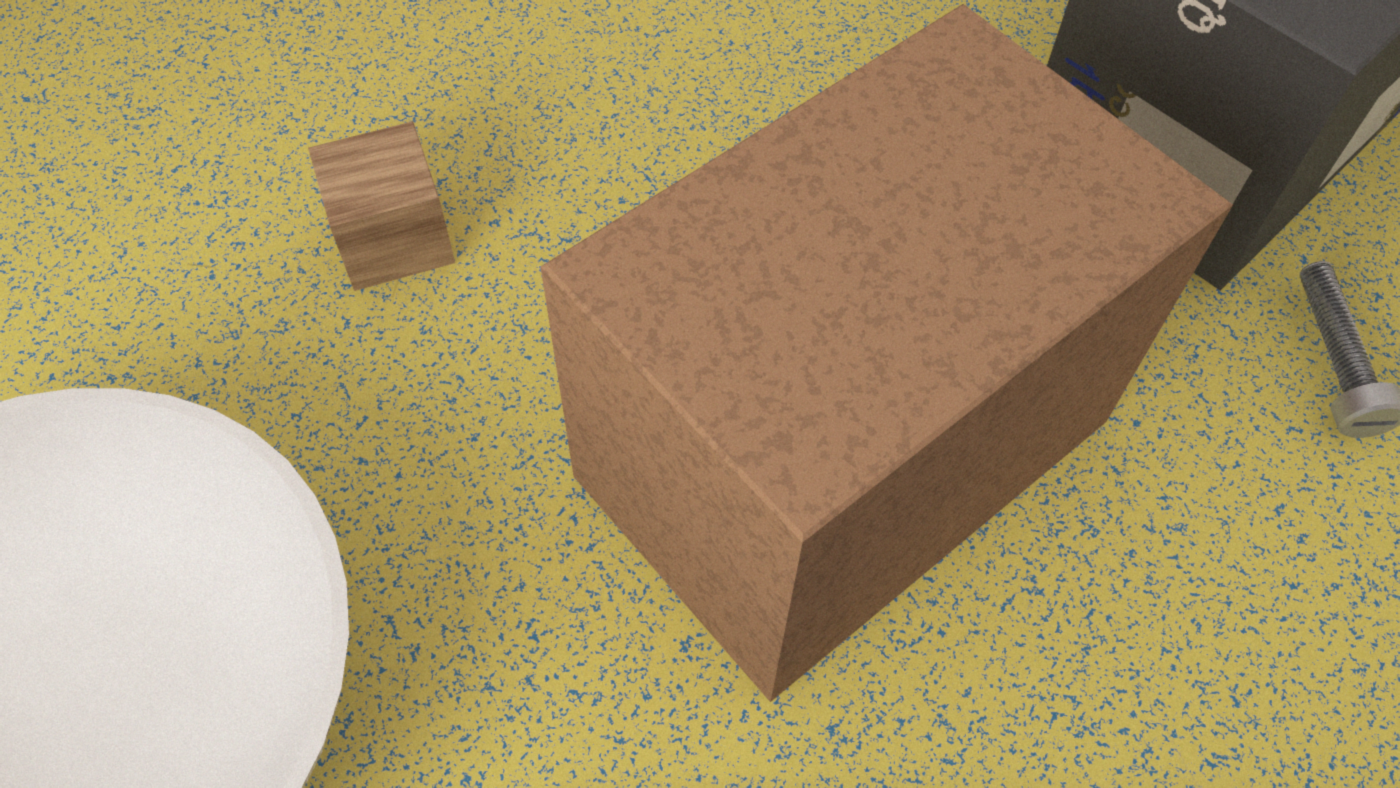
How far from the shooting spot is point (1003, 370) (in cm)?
20.8

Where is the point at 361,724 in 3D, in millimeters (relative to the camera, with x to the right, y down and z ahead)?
(-70, 68, 257)

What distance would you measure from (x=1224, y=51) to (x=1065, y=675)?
140mm

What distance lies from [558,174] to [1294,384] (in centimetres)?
19.4

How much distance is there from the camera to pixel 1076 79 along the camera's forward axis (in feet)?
1.014

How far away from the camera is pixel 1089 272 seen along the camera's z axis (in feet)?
0.717

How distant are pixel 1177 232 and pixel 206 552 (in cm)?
20.7

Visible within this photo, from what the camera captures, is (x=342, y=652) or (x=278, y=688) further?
(x=278, y=688)

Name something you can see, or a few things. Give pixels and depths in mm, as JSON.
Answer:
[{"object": "box", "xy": [865, 333], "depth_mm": 211}]

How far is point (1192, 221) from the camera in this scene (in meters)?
0.225

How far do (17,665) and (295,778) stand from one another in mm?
82

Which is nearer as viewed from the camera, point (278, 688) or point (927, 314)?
point (927, 314)

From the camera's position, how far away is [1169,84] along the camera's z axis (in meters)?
0.289

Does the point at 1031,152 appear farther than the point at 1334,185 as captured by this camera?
No

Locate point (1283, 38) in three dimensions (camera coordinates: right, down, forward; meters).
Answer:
(0.122, -0.074, 0.260)

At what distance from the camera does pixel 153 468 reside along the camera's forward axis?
266 millimetres

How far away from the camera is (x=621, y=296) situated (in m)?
0.214

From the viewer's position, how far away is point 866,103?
0.239m
